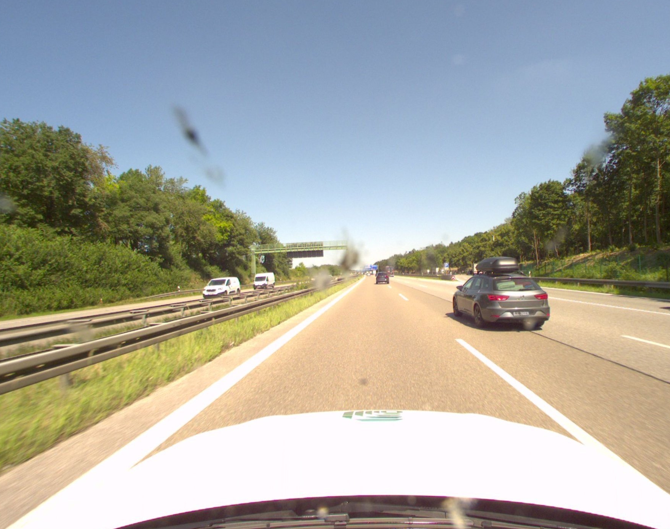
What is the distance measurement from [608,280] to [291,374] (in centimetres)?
2965

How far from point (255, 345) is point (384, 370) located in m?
3.69

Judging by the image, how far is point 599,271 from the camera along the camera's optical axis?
29900mm

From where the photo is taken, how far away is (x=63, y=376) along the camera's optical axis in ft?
15.0

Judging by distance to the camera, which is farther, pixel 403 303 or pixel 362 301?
pixel 362 301

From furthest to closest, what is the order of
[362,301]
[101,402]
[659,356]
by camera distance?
[362,301], [659,356], [101,402]

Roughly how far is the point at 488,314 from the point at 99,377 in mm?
7813

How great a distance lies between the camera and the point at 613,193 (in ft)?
148

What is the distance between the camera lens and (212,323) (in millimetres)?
8537

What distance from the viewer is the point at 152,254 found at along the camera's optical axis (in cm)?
4988

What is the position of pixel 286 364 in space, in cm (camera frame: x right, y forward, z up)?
(-82, 656, -174)

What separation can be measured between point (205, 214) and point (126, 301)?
110 feet

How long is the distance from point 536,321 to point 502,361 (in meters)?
1.93

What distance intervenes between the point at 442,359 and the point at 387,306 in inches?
423

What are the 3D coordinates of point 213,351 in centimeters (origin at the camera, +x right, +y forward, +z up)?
(-225, 717, -162)

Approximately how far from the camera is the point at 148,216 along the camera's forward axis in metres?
49.7

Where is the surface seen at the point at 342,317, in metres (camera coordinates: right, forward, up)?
(0.35, 13.49, -1.93)

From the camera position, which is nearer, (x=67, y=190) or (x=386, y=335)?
(x=386, y=335)

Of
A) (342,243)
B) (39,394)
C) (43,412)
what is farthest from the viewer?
(342,243)

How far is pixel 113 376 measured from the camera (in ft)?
17.9

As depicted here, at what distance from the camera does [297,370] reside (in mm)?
6192

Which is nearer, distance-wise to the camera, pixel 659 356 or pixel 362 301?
pixel 659 356

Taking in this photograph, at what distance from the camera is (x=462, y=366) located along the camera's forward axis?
5890 mm
